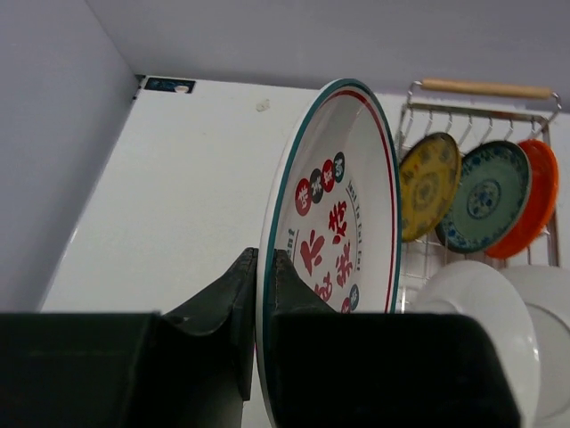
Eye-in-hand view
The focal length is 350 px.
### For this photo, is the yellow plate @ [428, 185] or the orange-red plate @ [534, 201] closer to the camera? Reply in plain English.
From the camera's viewpoint, the closer of the yellow plate @ [428, 185] and the orange-red plate @ [534, 201] is the orange-red plate.

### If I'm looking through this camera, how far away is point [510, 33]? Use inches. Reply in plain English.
In this image, the depth of point [510, 33] is roughly 19.8 in.

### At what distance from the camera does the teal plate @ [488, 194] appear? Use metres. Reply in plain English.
From the viewpoint of this photo, the teal plate @ [488, 194] is 0.438 m away.

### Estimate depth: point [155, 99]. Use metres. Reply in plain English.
Point [155, 99] sits 0.705 m from the camera.

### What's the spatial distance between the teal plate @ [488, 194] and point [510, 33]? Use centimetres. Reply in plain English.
The teal plate @ [488, 194] and point [510, 33] are 25.9 cm apart.

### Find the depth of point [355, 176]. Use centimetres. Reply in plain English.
The range from the camera to point [355, 176] is 22.1 cm.

